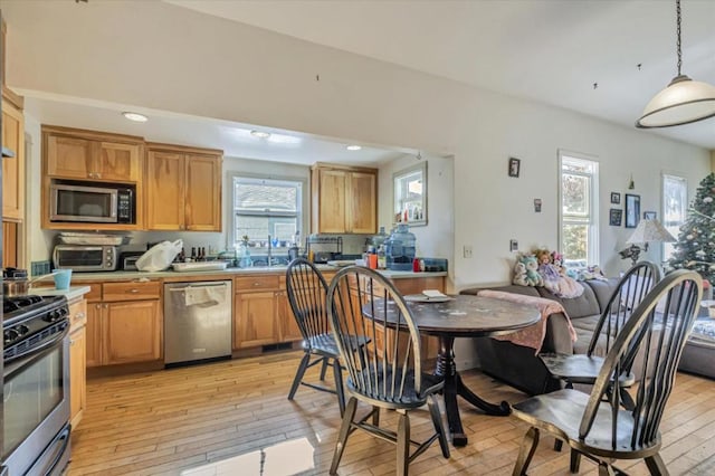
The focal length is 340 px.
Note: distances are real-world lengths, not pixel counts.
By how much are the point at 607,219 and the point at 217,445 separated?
4.72 metres

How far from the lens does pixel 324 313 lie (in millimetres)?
2867

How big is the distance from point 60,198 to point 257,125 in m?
2.17

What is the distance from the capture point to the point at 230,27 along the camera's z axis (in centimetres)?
231

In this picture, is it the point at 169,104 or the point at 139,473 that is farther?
the point at 169,104

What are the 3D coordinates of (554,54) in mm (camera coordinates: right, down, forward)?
(1590, -1482, 2705)

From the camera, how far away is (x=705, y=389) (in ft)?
8.84

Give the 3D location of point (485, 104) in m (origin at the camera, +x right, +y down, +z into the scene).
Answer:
(1.27, -1.32, 3.32)

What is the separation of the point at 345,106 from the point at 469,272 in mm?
1883

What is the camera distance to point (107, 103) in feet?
6.76

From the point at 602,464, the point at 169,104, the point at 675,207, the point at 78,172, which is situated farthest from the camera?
the point at 675,207

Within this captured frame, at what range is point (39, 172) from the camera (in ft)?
9.79

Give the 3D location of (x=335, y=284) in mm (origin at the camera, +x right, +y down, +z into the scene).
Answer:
(-101, 214, 1550)

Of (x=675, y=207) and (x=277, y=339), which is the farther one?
(x=675, y=207)

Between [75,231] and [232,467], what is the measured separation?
2.97m

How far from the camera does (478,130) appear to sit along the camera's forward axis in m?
3.28

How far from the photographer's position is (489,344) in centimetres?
289

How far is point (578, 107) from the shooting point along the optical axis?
3.76 meters

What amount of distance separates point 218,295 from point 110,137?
184cm

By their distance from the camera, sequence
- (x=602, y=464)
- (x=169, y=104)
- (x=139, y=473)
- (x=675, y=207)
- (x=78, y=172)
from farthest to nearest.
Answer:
(x=675, y=207)
(x=78, y=172)
(x=169, y=104)
(x=139, y=473)
(x=602, y=464)

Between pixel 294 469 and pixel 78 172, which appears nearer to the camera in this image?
pixel 294 469

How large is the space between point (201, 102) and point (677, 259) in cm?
605

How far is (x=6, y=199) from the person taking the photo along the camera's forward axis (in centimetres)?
189
